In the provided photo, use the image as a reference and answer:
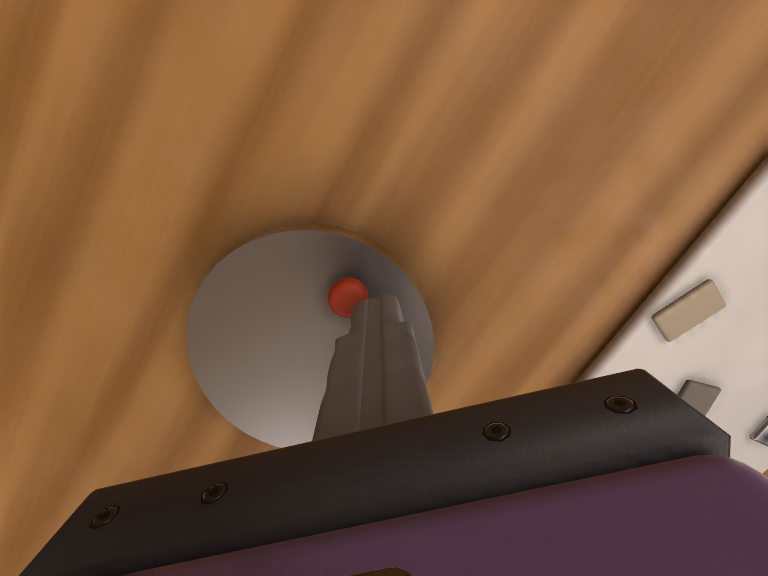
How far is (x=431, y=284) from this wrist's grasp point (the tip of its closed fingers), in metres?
0.06

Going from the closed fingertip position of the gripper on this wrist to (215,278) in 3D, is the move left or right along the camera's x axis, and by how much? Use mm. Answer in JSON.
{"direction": "left", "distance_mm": 88}

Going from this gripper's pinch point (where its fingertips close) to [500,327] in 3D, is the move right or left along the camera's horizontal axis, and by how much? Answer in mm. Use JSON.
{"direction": "right", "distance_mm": 75}

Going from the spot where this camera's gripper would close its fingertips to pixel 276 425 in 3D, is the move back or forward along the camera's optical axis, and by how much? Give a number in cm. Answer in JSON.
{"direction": "forward", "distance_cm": 4.9}

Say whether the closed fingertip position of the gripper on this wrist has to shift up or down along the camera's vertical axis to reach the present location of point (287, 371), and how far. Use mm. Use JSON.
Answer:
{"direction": "down", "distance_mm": 33}

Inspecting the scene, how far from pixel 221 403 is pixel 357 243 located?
0.416 feet

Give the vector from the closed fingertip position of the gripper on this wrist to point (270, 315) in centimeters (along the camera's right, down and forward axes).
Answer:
(-6.1, 0.0, 2.6)

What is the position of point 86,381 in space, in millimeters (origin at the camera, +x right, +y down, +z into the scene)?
(-191, 60, 247)

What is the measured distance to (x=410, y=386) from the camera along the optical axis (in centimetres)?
10.3

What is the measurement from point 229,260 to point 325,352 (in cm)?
7.2

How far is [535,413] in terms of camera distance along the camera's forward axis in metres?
0.07

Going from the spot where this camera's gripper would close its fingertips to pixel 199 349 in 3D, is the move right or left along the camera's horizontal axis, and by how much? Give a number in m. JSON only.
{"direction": "left", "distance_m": 0.102}

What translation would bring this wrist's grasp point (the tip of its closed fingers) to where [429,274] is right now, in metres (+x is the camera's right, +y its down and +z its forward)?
(0.029, -0.024, 0.044)

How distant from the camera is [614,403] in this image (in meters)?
0.06

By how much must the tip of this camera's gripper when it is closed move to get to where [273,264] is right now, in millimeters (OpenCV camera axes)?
(-56, -28, 17)

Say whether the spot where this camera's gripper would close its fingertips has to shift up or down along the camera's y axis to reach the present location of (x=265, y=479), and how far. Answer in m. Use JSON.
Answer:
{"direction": "down", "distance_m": 0.018}

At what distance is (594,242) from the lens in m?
0.23

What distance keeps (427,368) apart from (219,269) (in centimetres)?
12.7

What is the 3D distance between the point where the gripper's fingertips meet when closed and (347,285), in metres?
0.02

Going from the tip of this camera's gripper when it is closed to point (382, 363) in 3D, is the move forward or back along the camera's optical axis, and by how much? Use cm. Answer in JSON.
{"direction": "back", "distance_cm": 6.7}
